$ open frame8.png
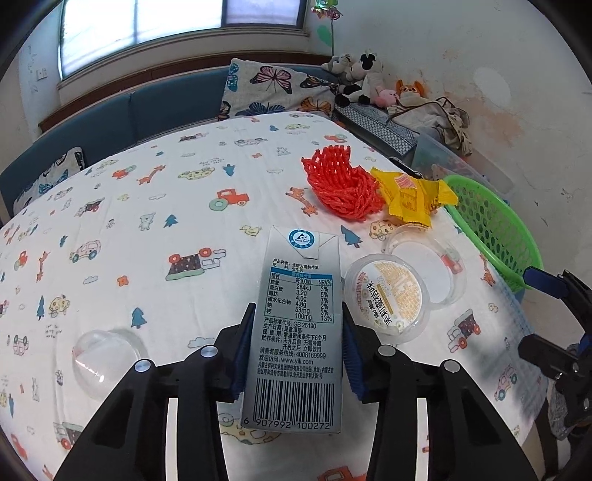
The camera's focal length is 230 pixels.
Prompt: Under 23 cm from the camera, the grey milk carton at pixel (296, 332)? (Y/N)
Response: Y

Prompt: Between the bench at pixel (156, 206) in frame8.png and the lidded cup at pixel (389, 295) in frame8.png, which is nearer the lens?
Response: the lidded cup

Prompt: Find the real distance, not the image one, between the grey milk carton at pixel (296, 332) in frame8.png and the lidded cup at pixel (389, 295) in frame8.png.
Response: 8.6 cm

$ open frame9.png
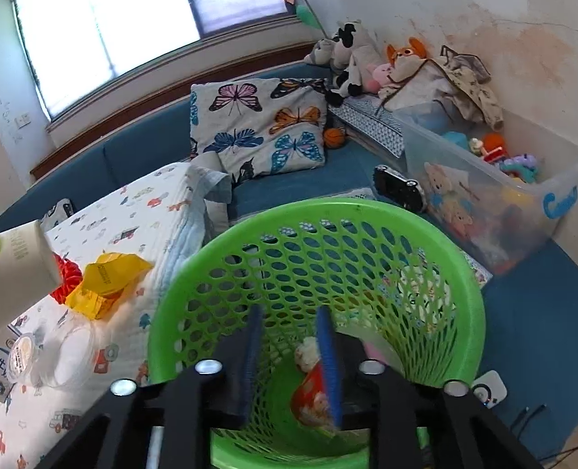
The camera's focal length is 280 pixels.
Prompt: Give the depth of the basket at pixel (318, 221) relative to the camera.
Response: 31.1 cm

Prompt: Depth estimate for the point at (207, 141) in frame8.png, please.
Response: 33.3 cm

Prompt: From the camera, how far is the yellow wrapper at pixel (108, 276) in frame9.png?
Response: 24.0 cm

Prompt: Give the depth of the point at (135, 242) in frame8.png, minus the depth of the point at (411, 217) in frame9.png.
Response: -5.7 cm

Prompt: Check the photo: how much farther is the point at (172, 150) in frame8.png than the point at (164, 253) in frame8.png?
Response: 12.4 cm

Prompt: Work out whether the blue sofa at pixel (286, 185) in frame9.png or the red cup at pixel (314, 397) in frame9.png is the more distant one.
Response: the blue sofa

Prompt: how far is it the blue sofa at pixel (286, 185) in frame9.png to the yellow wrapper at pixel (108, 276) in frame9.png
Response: 78.3 cm

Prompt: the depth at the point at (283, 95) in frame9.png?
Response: 107.4 cm

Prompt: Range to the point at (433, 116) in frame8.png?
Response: 75.0 cm

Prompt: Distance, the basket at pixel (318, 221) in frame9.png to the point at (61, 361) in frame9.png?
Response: 33.9 cm

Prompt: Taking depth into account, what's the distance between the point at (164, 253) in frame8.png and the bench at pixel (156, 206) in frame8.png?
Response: 7.7 cm

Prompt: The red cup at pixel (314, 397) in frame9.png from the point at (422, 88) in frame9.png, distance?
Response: 83.7 cm

